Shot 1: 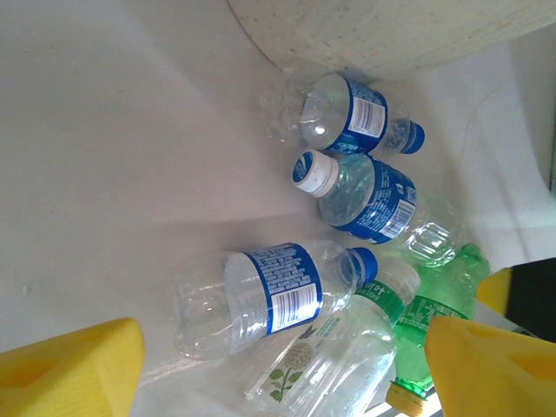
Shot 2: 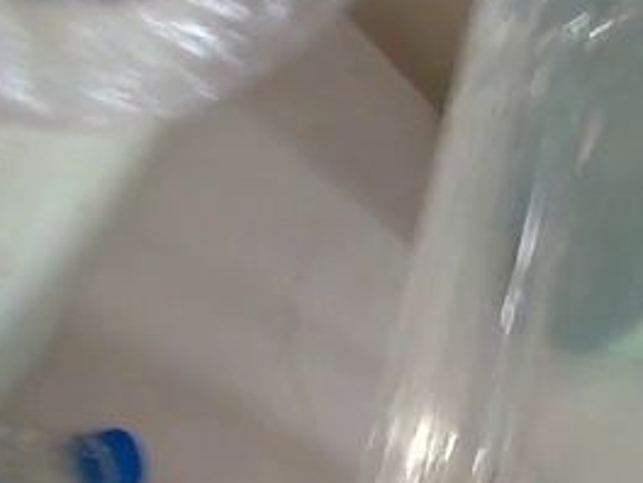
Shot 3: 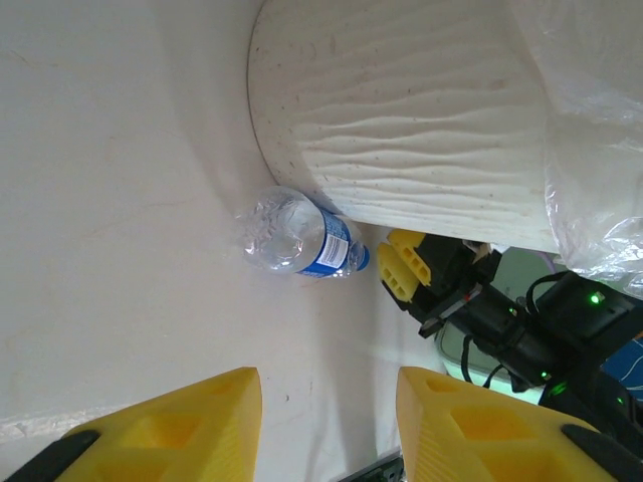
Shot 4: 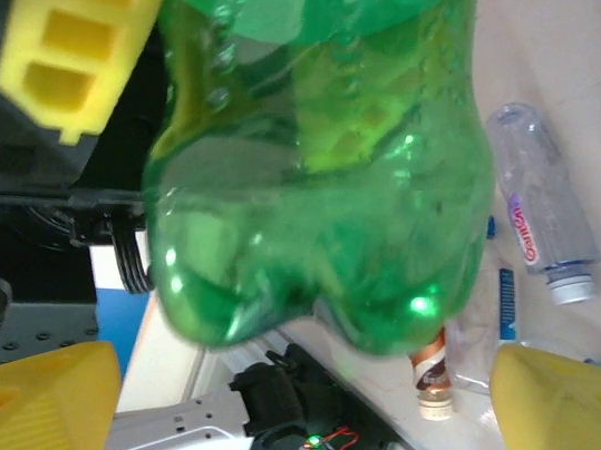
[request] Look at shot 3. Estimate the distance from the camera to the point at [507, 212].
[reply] It's 22.3 centimeters away.
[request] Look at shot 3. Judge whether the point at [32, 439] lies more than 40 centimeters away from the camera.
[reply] No.
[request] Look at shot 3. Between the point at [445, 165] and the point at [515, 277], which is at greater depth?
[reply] I think the point at [515, 277].
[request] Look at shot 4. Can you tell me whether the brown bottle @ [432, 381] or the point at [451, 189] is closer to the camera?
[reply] Closer: the point at [451, 189]
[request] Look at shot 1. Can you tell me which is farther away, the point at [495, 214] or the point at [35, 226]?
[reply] The point at [495, 214], it's more distant.
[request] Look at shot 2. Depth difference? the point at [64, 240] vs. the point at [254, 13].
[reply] About 5.5 centimeters.
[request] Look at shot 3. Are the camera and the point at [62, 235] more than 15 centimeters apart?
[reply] Yes.
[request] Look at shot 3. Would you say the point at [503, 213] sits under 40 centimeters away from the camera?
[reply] Yes.
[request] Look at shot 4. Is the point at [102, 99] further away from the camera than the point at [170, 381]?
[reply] No.
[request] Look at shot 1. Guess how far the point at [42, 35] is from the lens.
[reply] Estimated at 20.0 centimeters.
